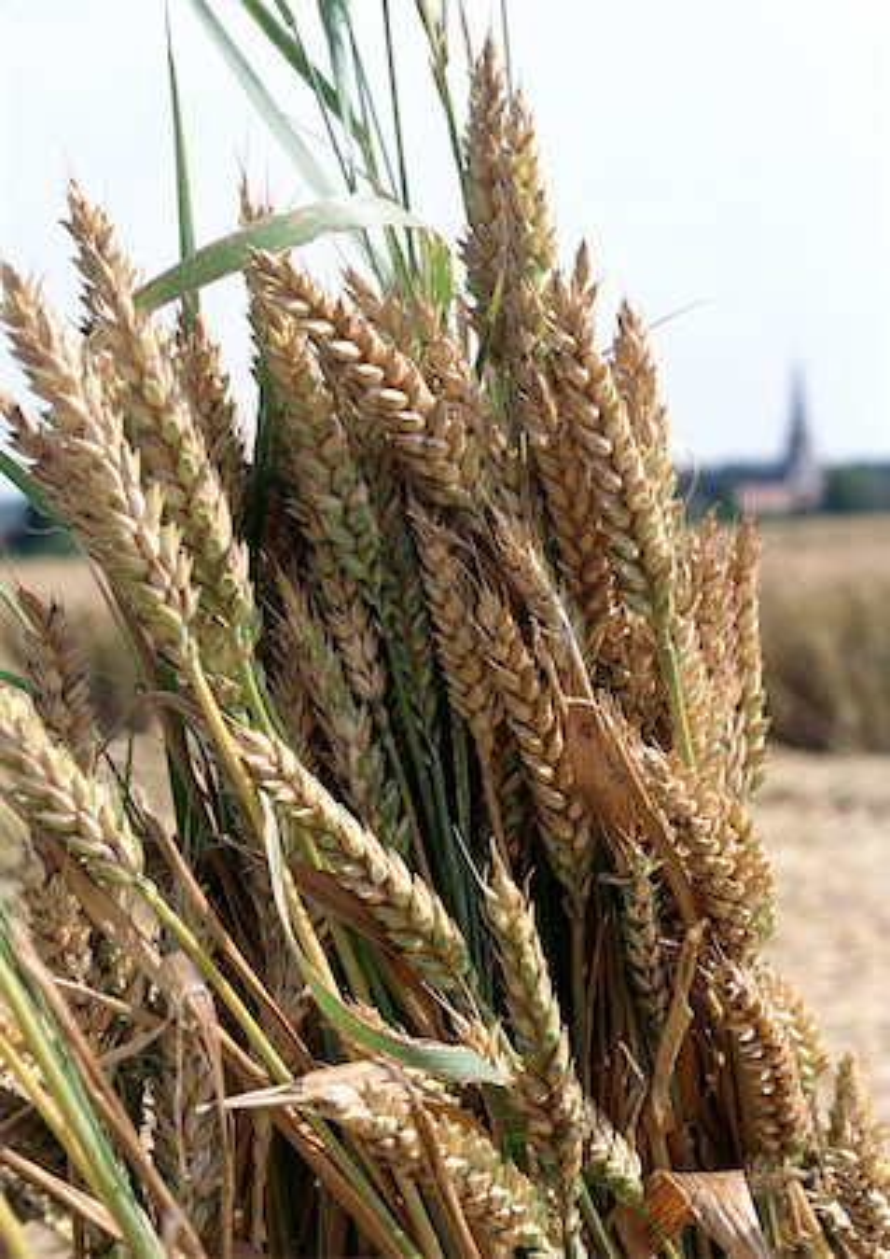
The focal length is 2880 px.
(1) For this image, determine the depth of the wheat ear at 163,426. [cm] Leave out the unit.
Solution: 55.2
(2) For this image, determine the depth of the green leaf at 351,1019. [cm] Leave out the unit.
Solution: 53.7
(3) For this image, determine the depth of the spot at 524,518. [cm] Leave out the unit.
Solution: 60.4
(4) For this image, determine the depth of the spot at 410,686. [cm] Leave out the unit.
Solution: 60.4
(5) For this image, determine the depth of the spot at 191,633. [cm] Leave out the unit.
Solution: 55.9
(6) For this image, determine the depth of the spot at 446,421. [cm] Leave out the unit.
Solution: 58.7
